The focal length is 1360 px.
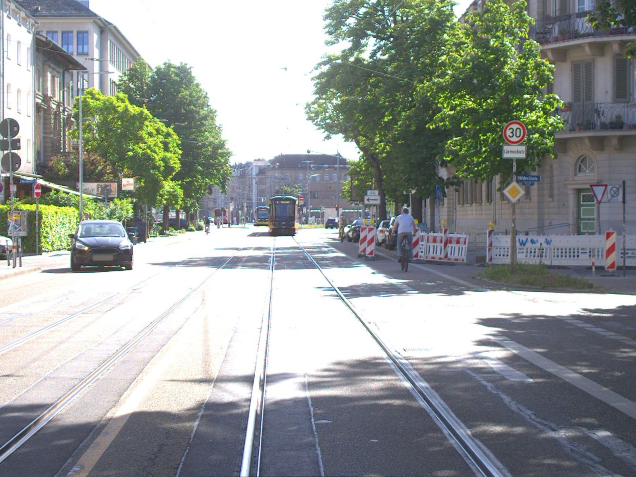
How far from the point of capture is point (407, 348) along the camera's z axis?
1612 cm

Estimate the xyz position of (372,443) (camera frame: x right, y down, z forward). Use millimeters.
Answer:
(370, 1391, 9332)

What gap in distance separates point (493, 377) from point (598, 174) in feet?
124

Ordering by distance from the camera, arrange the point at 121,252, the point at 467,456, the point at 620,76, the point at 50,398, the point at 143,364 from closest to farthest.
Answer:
the point at 467,456 < the point at 50,398 < the point at 143,364 < the point at 121,252 < the point at 620,76

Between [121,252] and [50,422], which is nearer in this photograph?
[50,422]

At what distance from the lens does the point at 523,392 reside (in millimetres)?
12118

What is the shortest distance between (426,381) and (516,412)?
233 centimetres

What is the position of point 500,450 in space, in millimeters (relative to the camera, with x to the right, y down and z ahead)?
(1214, 1399, 9090)

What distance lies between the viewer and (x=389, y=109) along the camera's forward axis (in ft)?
188

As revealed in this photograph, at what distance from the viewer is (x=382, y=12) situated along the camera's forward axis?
59381 millimetres

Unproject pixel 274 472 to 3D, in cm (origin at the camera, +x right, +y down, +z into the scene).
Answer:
(-26, 141, 831)

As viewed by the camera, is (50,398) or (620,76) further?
(620,76)

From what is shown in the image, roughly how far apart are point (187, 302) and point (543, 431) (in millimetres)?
15425

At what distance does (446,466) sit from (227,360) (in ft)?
21.2

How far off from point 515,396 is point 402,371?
2.20 meters

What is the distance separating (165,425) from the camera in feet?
32.8

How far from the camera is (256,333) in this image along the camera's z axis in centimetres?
1804

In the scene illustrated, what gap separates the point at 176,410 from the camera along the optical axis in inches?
422

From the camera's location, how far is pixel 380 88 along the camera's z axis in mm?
57262

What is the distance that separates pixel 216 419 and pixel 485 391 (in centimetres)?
296

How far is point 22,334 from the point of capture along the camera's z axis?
1791cm

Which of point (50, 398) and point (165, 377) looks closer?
point (50, 398)

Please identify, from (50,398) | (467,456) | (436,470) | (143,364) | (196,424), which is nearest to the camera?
(436,470)
